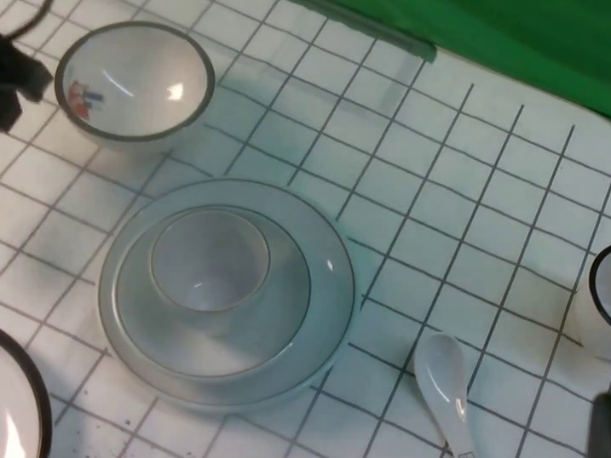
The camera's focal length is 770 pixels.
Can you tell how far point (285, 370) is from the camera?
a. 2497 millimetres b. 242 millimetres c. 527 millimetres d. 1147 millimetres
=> c
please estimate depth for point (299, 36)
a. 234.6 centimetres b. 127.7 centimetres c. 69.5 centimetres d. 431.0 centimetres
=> c
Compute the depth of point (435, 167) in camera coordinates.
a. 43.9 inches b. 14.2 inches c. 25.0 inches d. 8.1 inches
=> c
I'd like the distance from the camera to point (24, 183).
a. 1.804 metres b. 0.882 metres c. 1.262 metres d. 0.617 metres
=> d
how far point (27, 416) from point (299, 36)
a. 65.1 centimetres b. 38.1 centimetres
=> b
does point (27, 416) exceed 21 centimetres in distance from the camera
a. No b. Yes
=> b
